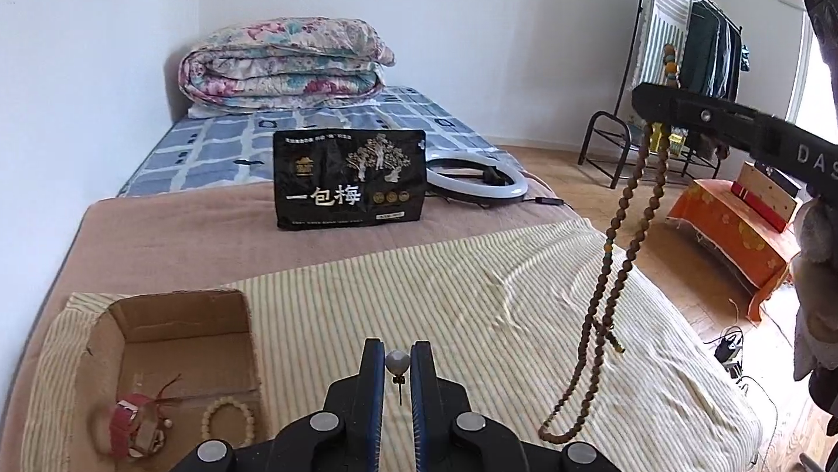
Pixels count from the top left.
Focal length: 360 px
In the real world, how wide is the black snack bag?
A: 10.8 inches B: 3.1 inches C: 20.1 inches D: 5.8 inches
D

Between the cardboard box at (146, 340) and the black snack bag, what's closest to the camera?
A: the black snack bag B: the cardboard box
B

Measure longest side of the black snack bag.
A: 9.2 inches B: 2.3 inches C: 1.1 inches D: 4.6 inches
A

